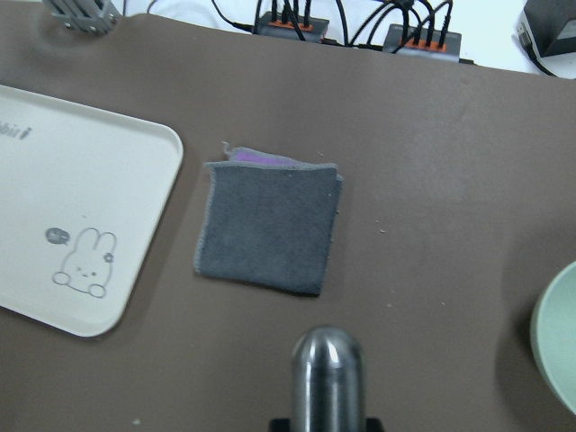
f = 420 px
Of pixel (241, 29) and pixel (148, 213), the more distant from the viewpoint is pixel (241, 29).
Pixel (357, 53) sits 441 mm from the camera.
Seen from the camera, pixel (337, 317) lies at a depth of 370 mm.
